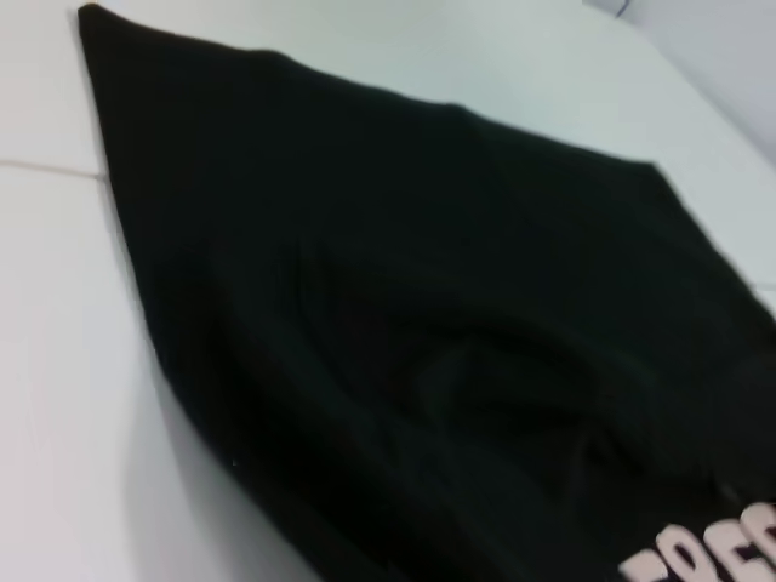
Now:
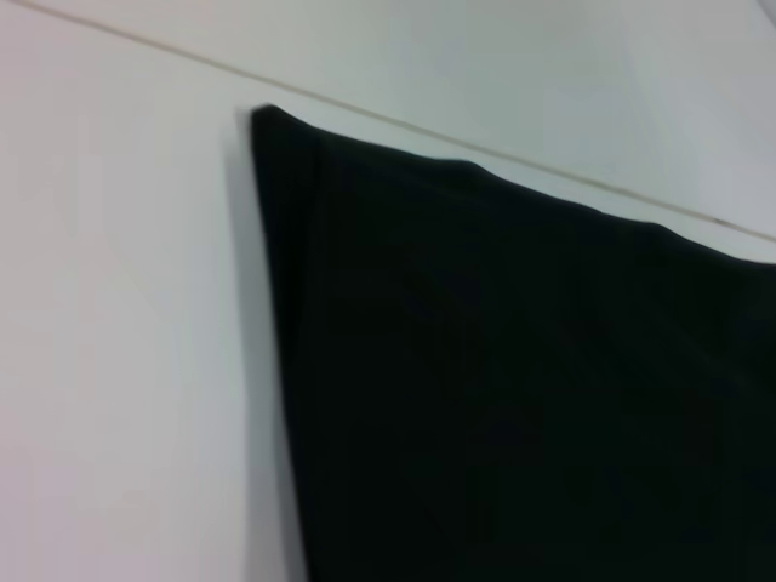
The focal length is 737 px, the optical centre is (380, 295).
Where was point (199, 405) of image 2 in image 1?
[140, 516]
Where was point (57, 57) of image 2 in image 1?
out of view
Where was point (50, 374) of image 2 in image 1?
out of view
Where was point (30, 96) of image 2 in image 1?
out of view
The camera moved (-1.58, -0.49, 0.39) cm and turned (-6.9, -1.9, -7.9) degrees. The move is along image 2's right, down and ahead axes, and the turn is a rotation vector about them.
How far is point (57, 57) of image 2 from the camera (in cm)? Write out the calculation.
In image 1: out of view, so can't triangulate
Estimated depth ≈ 28.3 cm
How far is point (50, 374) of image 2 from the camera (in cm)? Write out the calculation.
In image 1: out of view, so can't triangulate
Estimated depth ≈ 21.7 cm
